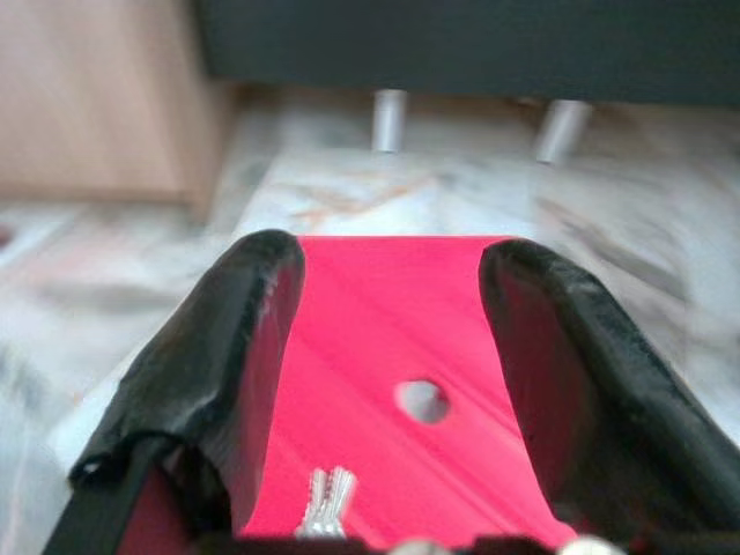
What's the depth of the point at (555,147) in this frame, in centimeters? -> About 105.8 cm from the camera.
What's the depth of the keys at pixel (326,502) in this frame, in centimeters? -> About 22.2 cm from the camera.
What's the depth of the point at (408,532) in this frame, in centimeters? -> About 21.8 cm from the camera.
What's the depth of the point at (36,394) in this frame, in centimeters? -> About 68.1 cm from the camera.
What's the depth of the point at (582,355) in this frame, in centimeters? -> About 6.1 cm from the camera.
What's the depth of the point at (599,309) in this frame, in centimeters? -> About 6.5 cm from the camera.
